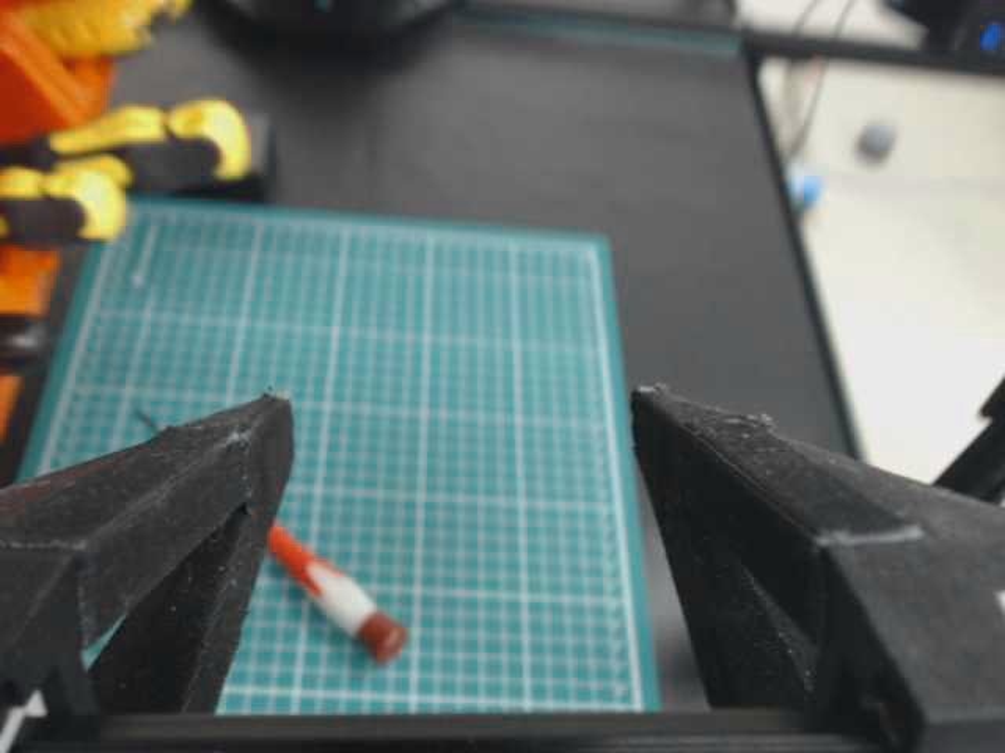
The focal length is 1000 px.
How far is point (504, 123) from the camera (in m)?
0.696
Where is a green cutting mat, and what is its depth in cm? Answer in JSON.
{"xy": [457, 361], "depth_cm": 55.2}
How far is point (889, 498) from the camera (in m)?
0.108
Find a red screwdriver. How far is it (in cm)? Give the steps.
Position in the image: (338, 596)
Edge pixels: (318, 608), (348, 577)
Span in pixels = sqrt((348 - 318)**2 + (608 - 577)**2) = 43 px
Physical span ~ 1.8 cm
Depth = focal length * physical span / span in pixels = 1000 * 1.8 / 43 = 41.9 cm
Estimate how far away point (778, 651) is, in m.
0.128
